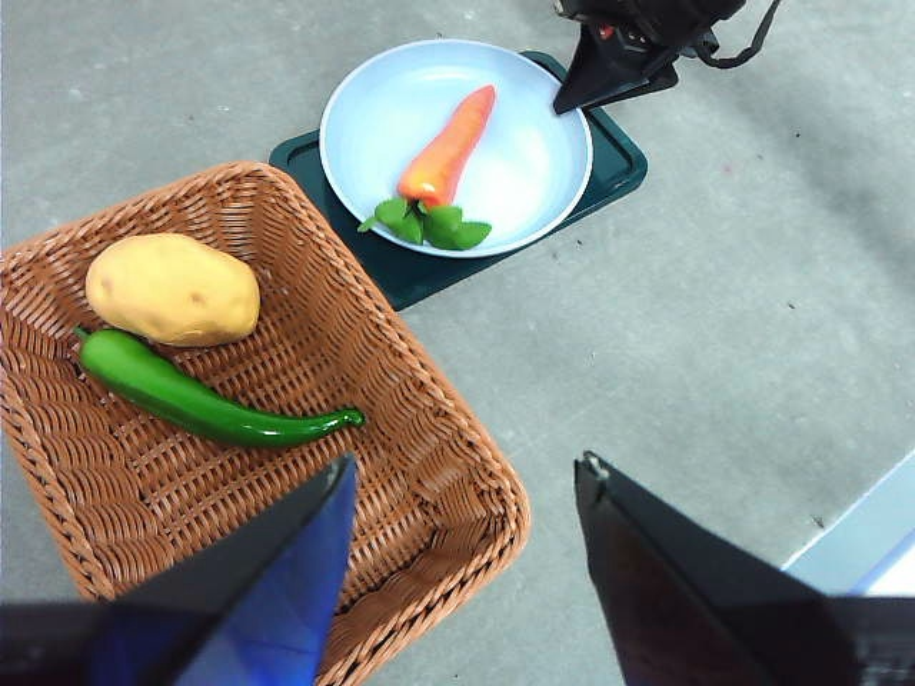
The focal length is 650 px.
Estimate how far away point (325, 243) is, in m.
0.39
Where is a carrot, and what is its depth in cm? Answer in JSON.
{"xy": [431, 179], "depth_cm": 43.7}
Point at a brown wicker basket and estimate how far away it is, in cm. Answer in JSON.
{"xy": [135, 493], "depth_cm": 34.8}
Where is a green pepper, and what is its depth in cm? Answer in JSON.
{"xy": [116, 358], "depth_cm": 35.9}
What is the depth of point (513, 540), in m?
0.32
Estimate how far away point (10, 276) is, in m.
0.36
